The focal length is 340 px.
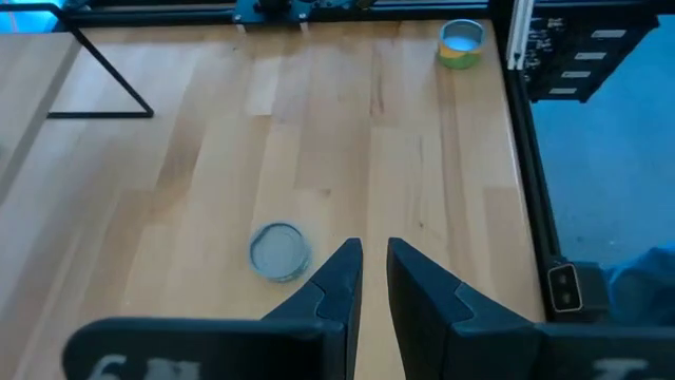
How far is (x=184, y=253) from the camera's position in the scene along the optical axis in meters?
0.414

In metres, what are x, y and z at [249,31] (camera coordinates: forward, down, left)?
(0.572, -0.274, 0.153)

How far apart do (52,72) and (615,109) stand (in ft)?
6.055

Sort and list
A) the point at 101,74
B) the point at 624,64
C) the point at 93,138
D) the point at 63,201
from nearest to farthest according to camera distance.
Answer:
the point at 63,201 < the point at 93,138 < the point at 101,74 < the point at 624,64

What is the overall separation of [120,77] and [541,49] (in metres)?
0.656

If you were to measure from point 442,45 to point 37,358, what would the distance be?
24.92 inches

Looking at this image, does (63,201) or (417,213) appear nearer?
(417,213)

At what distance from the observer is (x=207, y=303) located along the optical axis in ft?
1.267

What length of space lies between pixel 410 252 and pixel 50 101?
1.372ft

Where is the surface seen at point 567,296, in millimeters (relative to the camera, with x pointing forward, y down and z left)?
(327, 99, -220)

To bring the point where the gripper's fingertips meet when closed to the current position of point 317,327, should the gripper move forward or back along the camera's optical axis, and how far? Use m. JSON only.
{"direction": "back", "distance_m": 0.074}

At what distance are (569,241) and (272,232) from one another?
121.6cm

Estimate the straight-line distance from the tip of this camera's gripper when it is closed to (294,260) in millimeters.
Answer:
279

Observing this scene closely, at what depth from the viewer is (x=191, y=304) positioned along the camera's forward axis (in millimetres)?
387

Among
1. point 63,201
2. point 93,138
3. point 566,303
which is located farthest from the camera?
point 93,138

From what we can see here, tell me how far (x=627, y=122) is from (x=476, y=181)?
1449mm

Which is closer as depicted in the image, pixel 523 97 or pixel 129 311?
pixel 129 311

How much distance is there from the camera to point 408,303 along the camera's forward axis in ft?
0.266

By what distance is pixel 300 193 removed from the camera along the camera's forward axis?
1.430 ft

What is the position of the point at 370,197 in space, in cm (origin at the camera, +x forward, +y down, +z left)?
(42.6, 0.5, -3.8)

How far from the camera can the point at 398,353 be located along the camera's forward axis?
1.150 feet

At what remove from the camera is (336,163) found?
17.75 inches

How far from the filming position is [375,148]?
1.497 ft

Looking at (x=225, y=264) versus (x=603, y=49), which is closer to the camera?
(x=225, y=264)

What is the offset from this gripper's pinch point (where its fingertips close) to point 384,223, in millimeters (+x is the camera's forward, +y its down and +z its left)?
(301, 17, -43)

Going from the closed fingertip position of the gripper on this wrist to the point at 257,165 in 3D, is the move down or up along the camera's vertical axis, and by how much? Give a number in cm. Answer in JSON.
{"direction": "up", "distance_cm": 5.7}

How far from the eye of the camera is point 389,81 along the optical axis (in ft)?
1.652
